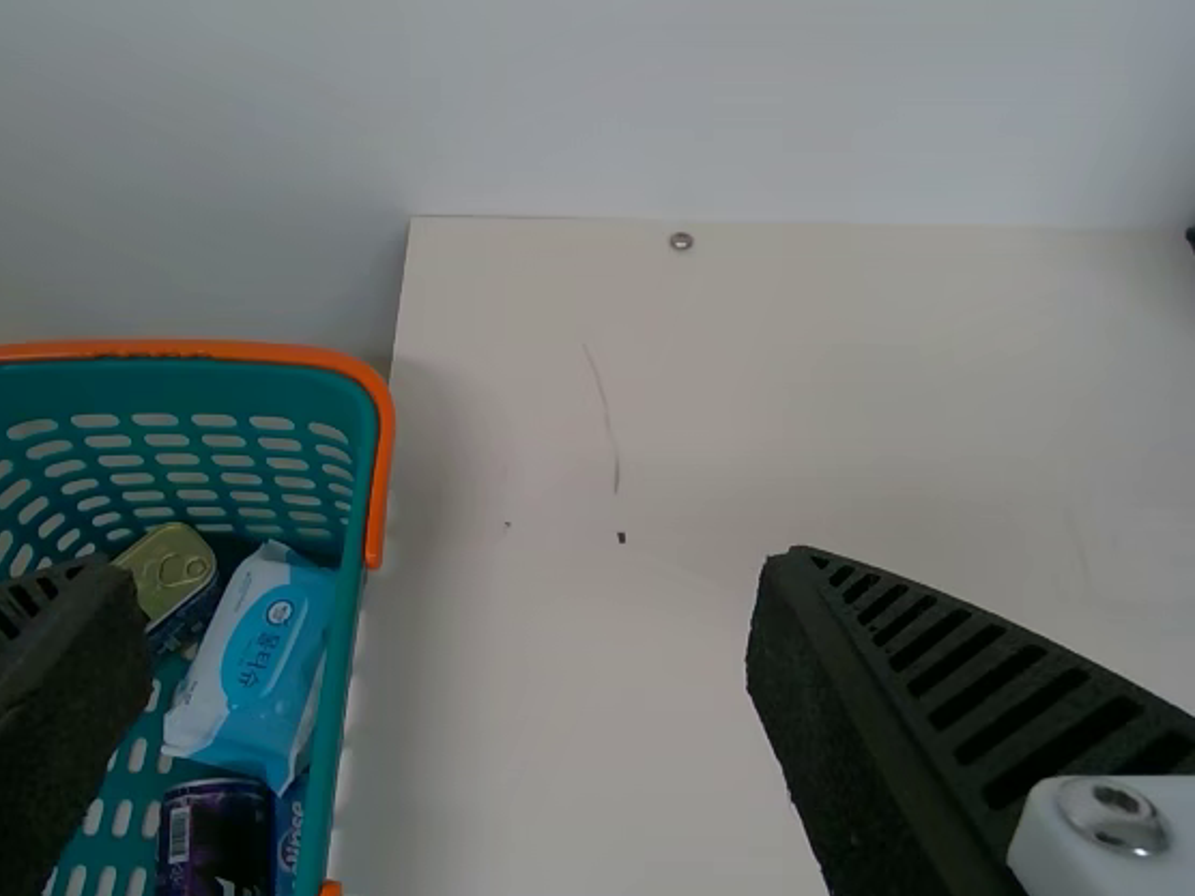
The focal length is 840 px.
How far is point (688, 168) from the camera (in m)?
0.50
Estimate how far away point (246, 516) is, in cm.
54.7
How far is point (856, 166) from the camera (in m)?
0.49
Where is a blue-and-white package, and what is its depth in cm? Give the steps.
Position in the image: (241, 714)
Endpoints: (224, 766), (300, 554)
Size in pixels = √((300 - 224)² + (766 - 554)²) = 225 px
Physical size ≈ 13.7 cm
Distance = focal length · physical size / size in pixels = 840 · 13.7 / 225 = 51.1 cm
